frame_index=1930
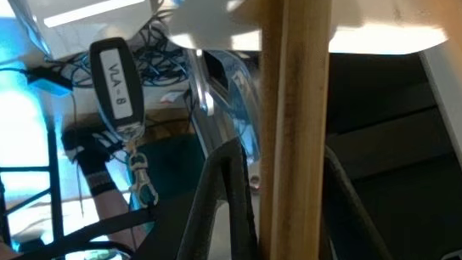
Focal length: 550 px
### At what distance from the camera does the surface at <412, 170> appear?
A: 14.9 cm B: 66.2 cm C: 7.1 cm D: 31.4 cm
D

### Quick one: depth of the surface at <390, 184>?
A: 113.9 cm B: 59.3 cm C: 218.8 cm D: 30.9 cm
D

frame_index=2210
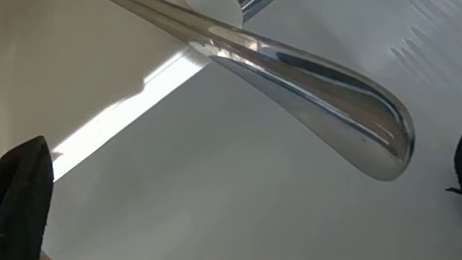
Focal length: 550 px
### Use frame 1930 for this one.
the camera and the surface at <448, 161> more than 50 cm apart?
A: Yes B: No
B

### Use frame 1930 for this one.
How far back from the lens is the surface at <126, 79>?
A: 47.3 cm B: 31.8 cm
B

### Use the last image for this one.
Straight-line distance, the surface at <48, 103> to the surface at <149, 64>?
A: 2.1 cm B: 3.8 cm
B

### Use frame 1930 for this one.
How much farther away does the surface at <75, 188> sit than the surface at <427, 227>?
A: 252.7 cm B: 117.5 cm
B

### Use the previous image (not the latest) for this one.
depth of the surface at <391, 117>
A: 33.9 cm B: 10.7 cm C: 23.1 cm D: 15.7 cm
A

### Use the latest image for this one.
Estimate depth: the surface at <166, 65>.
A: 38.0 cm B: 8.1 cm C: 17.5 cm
C

